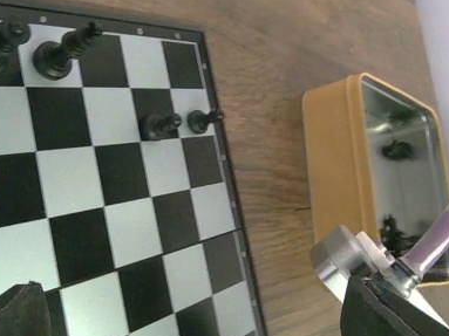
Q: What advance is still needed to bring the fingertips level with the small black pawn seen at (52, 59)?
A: 14.3 cm
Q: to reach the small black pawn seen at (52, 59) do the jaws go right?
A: no
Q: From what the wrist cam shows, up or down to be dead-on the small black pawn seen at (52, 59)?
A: up
